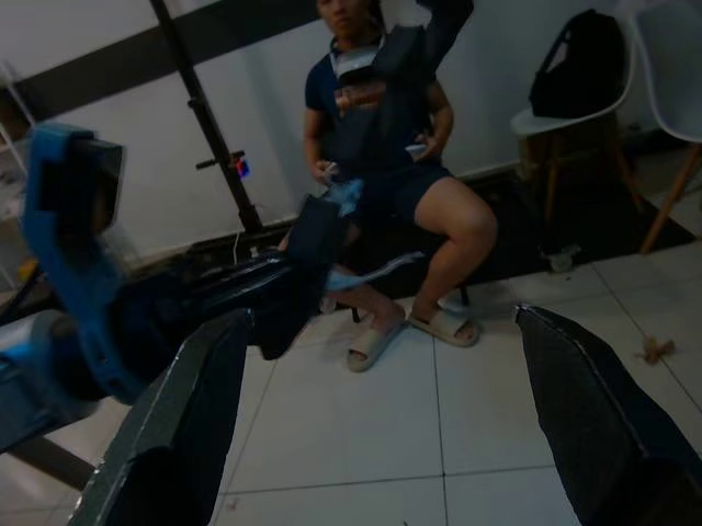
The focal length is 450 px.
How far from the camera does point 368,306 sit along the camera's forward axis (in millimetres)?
1341

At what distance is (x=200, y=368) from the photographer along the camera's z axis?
78mm

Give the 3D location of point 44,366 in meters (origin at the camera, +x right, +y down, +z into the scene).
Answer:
(-0.130, 0.046, 0.190)

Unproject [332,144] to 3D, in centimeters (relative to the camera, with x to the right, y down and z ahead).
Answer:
(-0.9, -5.8, 22.7)

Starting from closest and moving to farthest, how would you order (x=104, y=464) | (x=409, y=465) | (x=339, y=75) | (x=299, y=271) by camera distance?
(x=104, y=464) → (x=299, y=271) → (x=409, y=465) → (x=339, y=75)

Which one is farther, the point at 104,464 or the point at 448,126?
the point at 448,126

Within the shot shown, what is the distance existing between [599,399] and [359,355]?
1281 mm

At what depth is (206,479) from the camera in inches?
3.01

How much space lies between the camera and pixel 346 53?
1287 millimetres

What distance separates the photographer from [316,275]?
0.220m

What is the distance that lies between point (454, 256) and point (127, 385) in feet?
3.340

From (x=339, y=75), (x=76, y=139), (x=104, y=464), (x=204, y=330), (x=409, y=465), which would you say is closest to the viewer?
(x=104, y=464)

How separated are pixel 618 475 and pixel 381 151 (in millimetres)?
182

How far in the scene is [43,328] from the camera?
19.7 centimetres

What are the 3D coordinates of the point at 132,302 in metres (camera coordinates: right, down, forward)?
(-0.093, 0.019, 0.190)

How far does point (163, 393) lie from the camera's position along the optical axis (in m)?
0.073

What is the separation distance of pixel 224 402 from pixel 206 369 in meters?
0.012

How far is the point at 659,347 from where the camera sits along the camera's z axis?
1.012 m

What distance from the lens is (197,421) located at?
0.073m

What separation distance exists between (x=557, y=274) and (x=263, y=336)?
1.333 metres

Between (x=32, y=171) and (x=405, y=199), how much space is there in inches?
43.95

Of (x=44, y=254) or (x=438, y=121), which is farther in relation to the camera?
(x=438, y=121)

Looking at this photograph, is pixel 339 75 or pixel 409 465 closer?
pixel 409 465
